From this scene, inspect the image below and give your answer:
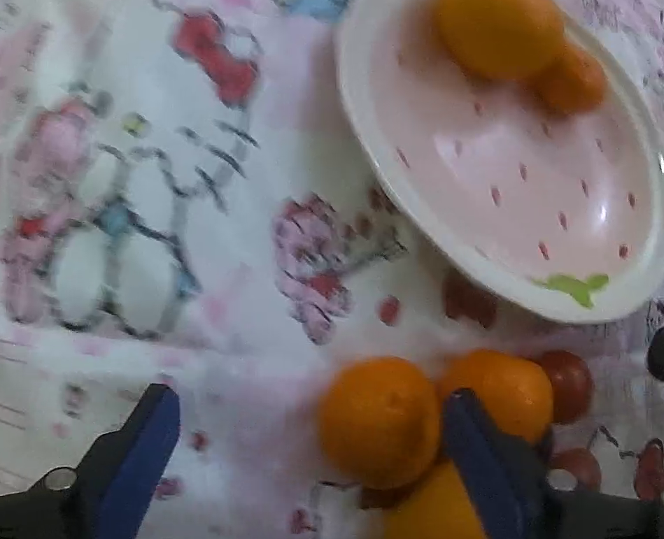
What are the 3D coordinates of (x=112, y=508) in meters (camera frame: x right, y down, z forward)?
(-0.041, 0.045, 0.064)

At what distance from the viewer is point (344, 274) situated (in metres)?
0.159

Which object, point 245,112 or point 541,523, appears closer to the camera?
point 541,523

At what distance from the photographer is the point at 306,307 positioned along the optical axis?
0.151 meters

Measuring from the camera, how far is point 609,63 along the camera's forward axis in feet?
0.666

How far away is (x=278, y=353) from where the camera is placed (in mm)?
142

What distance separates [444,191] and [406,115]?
3.8cm

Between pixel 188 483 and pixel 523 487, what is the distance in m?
0.102

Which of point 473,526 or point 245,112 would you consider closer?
point 473,526

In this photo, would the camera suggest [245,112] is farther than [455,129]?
No

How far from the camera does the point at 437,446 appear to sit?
5.21 inches

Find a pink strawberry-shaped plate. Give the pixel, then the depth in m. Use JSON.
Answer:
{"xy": [518, 182], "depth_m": 0.190}

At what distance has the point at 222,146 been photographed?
14.7 cm

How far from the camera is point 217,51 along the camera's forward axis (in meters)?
0.153

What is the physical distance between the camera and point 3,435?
108mm

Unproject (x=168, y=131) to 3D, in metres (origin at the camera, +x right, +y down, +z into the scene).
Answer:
(-0.056, -0.048, 0.137)

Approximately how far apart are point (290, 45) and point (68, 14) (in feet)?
0.348

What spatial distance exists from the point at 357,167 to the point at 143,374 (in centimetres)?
11.0
